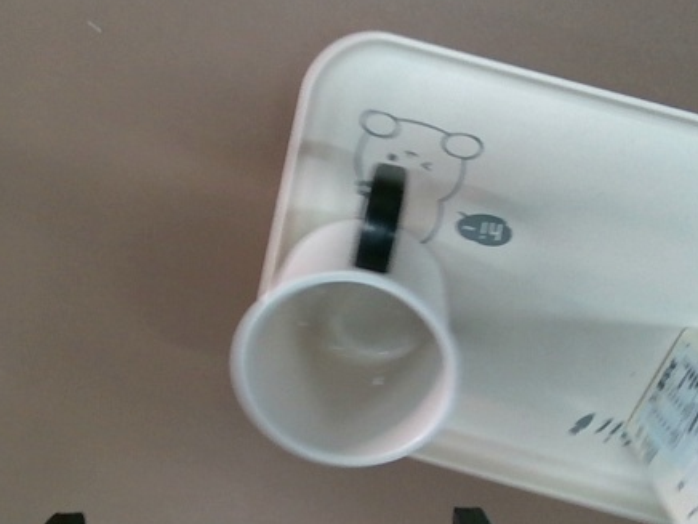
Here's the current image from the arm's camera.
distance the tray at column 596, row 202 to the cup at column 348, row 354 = 15.1cm
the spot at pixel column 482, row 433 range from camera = 36.2cm
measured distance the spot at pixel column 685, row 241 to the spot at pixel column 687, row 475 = 11.1cm
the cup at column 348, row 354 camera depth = 35.0cm
